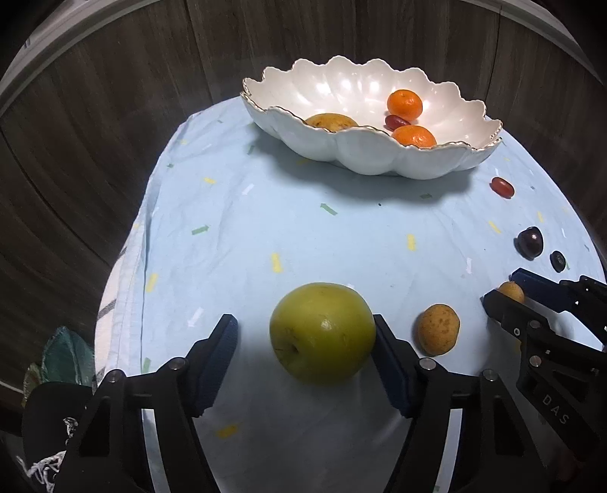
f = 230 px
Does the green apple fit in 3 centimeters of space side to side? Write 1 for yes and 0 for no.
0

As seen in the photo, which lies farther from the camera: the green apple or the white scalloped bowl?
white scalloped bowl

